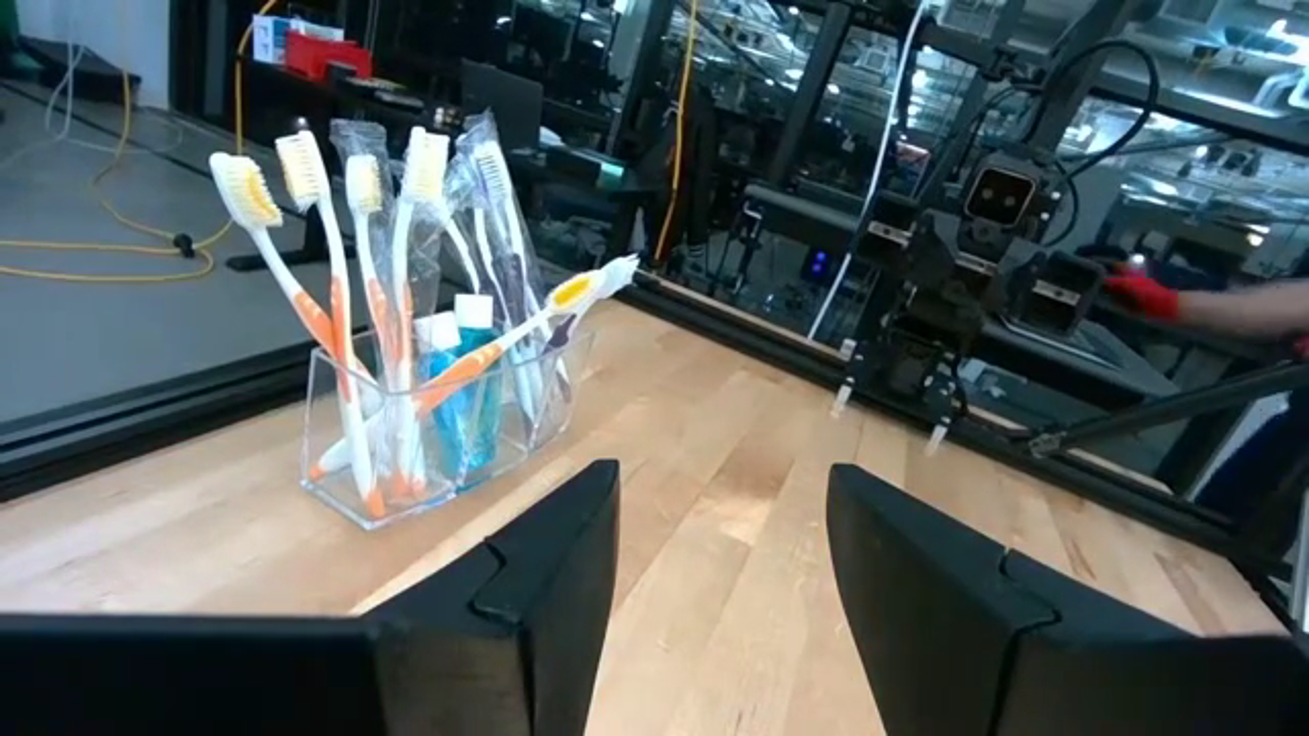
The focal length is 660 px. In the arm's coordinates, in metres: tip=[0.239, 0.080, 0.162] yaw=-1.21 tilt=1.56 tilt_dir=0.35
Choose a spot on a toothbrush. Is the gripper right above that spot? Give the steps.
Toothbrush: at (238, 176)
Where the gripper would land: below the picture
Gap right in the picture ≈ -0.187 m
Gap up in the picture ≈ 0.187 m
Picture right, in the arm's axes = (cos(yaw), sin(yaw)) = (cos(-1.21), sin(-1.21)) = (0.353, -0.936)
Picture up, in the arm's axes = (-sin(yaw), cos(yaw)) = (0.936, 0.353)
Move = gap right · picture right + gap up · picture up = -0.187 · (0.353, -0.936) + 0.187 · (0.936, 0.353) = (0.109, 0.241) m
Goal = tip + move = (0.239, 0.080) + (0.109, 0.241) = (0.348, 0.321) m
Distance to move = √(0.109² + 0.241²) = 0.265 m
Lined up (within 0.02 m)? 0.265 ≥ 0.02, so no
